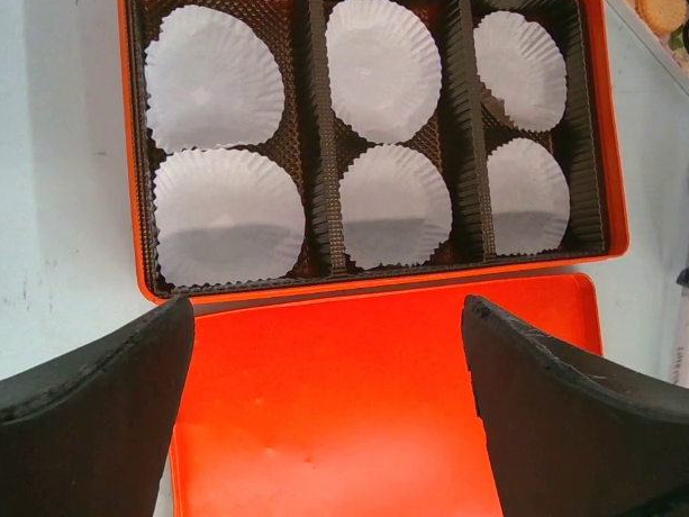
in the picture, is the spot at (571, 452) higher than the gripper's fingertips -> no
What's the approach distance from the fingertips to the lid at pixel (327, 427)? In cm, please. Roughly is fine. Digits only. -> 3
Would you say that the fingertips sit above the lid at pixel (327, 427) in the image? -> yes
